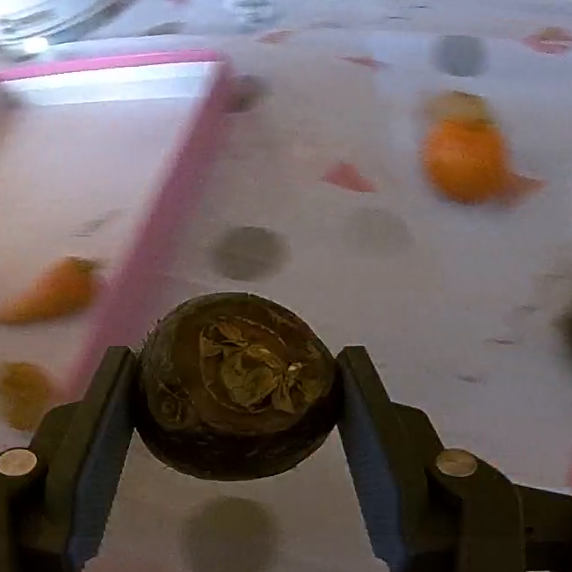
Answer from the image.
- If the arm picks up objects in order from the right of the image to the left, which does it grab first, the carrot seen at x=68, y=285 or the dark brown ball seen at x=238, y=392?
- the dark brown ball
- Which way, leftward or rightward in the camera's view, must the carrot be slid to knock into the dark brown ball?
- rightward
- In a depth visualization where nearer surfaces are drawn brighter, which would appear darker, the carrot or the dark brown ball?
- the carrot
